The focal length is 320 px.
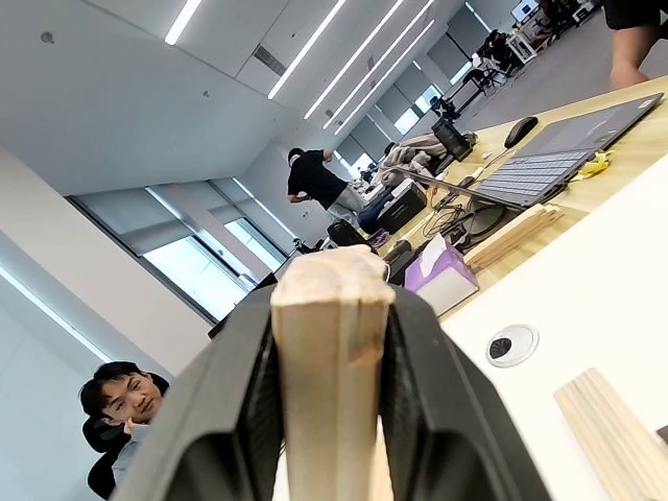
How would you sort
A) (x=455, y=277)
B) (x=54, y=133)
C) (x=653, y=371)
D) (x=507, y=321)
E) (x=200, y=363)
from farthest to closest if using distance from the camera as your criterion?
(x=54, y=133)
(x=455, y=277)
(x=507, y=321)
(x=653, y=371)
(x=200, y=363)

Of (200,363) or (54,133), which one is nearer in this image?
(200,363)

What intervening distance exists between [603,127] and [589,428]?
1.806 ft

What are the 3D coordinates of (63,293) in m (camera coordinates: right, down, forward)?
(-1.329, 0.118, 1.557)

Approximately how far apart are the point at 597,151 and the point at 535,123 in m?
0.51

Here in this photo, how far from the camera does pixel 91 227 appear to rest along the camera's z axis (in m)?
1.91

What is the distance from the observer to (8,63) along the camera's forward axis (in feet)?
5.58

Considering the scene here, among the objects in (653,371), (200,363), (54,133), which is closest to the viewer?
(200,363)

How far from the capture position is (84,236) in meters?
1.82

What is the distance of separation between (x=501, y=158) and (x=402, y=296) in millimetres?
1002

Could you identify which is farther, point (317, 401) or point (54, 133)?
point (54, 133)

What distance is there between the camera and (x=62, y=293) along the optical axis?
1.56 m

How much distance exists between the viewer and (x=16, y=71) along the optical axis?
1.77 metres

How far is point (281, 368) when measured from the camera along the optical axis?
0.07 m

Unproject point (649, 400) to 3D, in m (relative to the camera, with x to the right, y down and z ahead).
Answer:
(0.207, 0.085, 0.204)

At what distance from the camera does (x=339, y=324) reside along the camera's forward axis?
0.07 m

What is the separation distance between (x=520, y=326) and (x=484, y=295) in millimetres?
99

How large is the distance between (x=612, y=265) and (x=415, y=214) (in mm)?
986

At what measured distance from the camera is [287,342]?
69 mm

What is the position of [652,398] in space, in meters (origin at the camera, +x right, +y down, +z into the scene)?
(0.209, 0.084, 0.203)

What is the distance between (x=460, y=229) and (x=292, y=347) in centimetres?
72.6

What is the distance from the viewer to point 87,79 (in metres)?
2.23

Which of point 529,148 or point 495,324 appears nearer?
point 495,324
